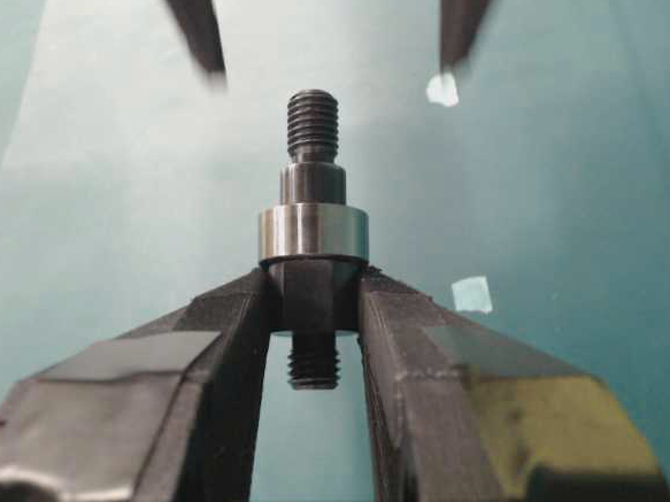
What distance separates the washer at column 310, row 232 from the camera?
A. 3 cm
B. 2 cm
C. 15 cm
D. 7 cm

C. 15 cm

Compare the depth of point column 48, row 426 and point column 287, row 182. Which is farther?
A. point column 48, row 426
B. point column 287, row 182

B. point column 287, row 182

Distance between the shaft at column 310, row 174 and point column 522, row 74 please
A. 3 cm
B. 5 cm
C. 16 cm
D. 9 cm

C. 16 cm

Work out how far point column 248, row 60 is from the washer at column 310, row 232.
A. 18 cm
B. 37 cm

A. 18 cm

